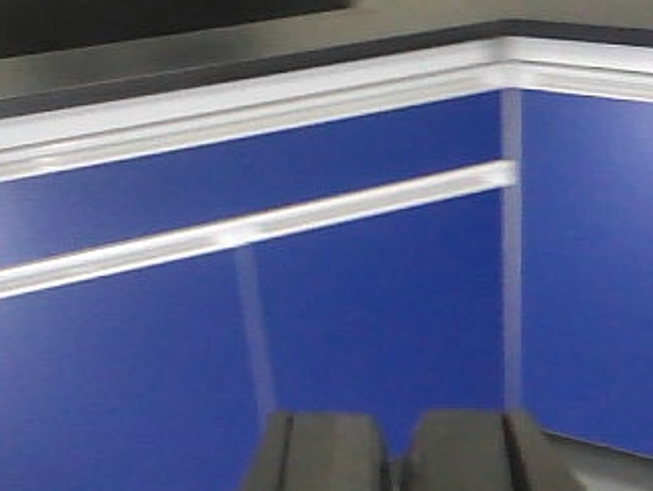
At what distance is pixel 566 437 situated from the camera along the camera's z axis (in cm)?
151.0

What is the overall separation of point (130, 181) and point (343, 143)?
0.861 feet

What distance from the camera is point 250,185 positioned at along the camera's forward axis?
1.237 meters

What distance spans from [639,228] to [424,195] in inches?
11.12

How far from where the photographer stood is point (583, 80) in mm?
1225

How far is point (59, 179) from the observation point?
3.822 ft

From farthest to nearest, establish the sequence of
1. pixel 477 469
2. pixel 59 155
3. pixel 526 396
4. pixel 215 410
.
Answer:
1. pixel 526 396
2. pixel 215 410
3. pixel 59 155
4. pixel 477 469

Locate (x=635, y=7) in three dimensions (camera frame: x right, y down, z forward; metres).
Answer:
(0.389, -0.300, 1.230)

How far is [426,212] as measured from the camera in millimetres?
1328

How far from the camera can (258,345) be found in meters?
1.340

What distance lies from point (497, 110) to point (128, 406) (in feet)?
2.022

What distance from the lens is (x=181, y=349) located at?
1311 millimetres

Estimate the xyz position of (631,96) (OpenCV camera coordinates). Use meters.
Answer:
(0.374, -0.183, 1.199)

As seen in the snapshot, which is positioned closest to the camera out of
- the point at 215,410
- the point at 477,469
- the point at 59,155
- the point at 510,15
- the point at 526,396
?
the point at 477,469

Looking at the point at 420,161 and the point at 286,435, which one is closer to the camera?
the point at 286,435

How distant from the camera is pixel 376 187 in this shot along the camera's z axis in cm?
129.1

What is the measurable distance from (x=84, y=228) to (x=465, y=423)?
3.705 ft

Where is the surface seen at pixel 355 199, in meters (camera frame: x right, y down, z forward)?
(0.038, -0.059, 1.289)

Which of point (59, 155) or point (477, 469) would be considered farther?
point (59, 155)

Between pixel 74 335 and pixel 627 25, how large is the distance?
770 mm

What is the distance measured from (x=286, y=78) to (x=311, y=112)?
5.5 centimetres

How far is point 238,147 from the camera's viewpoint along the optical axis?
3.971 feet
